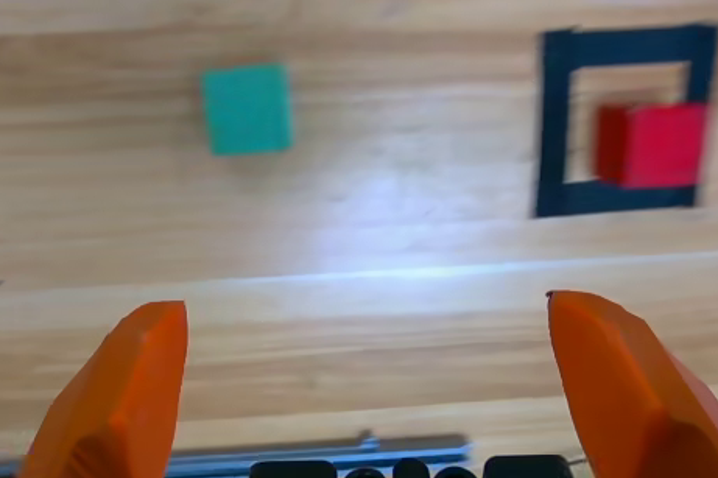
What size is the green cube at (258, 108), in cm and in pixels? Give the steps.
Real size ≈ 4.3 cm
Edges: (203, 114), (291, 105)
Size in the image = √((291 − 203)² + (114 − 105)²) = 88 px
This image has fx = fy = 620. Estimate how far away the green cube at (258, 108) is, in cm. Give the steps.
Depth = focal length × real size / size in the image = 620 × 4.3 / 88 = 30.3 cm
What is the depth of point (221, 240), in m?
0.356
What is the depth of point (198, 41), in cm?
32.3
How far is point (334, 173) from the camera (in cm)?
34.7
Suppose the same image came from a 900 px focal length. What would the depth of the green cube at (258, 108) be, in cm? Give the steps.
Depth = focal length × real size / size in the image = 900 × 4.3 / 88 = 44.0 cm
